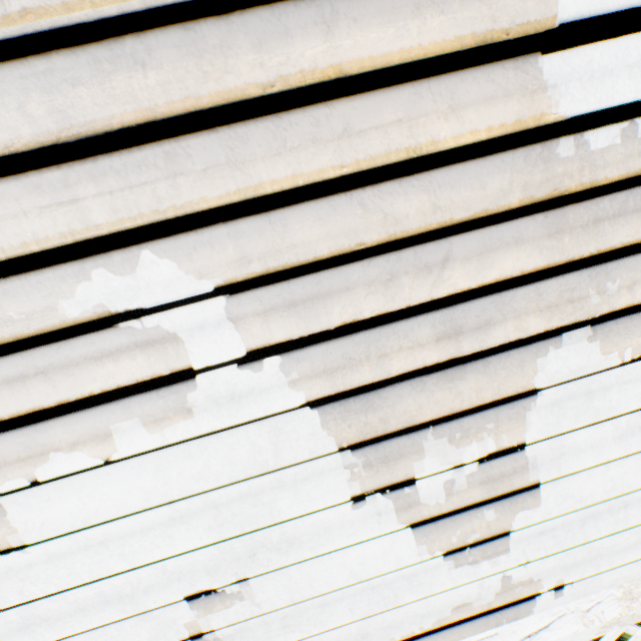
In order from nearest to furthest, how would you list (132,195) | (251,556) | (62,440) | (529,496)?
(132,195)
(62,440)
(251,556)
(529,496)

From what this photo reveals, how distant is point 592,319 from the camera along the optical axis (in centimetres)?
121

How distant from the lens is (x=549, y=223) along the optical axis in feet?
3.53

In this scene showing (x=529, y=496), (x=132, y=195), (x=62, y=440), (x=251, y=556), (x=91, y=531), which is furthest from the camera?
(x=529, y=496)

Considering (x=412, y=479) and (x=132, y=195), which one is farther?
(x=412, y=479)

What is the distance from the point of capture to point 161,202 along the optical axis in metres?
0.90

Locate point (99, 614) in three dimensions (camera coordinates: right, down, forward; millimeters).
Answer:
(-875, 1165, 1271)

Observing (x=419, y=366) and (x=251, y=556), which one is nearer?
(x=419, y=366)

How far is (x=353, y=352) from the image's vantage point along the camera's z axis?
111 cm

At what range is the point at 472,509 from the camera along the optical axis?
139cm

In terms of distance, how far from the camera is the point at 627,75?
3.21 ft

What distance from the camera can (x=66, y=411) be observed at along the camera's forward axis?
103 cm

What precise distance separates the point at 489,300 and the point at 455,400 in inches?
15.4

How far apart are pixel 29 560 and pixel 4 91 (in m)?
1.50

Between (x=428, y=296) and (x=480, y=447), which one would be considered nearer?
(x=428, y=296)

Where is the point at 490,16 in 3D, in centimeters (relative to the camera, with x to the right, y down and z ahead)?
(47, -84, 88)

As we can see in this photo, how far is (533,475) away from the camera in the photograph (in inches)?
54.6

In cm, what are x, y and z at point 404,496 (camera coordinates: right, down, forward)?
(34, 72, 132)

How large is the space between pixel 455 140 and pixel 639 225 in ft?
2.50

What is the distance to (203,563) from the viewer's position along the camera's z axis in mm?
1271

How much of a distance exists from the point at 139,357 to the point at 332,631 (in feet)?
5.05

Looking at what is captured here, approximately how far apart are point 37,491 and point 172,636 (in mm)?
871

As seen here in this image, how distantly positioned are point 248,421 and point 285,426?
0.43ft
